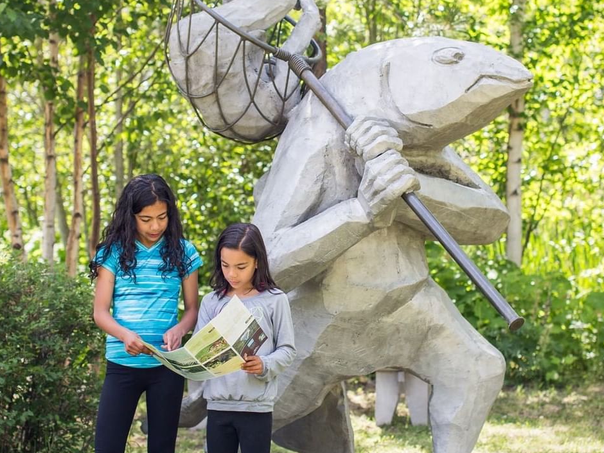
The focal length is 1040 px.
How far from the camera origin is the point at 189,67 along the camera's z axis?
438 centimetres

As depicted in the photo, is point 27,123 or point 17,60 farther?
point 27,123

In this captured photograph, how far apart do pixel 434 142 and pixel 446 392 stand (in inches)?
42.3

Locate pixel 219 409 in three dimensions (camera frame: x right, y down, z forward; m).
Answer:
(-0.30, 0.67, 3.82)

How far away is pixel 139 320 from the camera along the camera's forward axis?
3.88 m

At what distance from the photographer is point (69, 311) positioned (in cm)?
497

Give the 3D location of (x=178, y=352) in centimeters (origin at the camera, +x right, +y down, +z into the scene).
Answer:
(-42, 43, 358)

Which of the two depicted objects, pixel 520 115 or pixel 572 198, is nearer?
pixel 520 115

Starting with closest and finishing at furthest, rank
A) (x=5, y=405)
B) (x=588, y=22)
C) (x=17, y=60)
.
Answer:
(x=5, y=405) < (x=17, y=60) < (x=588, y=22)

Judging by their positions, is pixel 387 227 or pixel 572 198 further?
pixel 572 198

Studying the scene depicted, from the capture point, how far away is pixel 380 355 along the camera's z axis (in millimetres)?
4455

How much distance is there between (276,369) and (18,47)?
4.07 meters

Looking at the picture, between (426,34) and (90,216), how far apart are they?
587cm

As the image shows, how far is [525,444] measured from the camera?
643 cm

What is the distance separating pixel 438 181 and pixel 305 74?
28.3 inches

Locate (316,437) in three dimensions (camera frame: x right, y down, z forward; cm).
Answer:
(7, 101, 495)

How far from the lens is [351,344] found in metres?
4.37

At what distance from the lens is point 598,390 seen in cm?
827

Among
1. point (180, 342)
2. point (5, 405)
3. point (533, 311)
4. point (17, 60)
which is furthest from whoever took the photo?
point (533, 311)

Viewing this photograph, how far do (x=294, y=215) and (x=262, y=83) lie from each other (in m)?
0.71

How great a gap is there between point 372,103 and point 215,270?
0.96 m

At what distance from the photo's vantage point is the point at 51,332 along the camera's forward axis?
16.1ft

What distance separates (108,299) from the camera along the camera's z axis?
152 inches
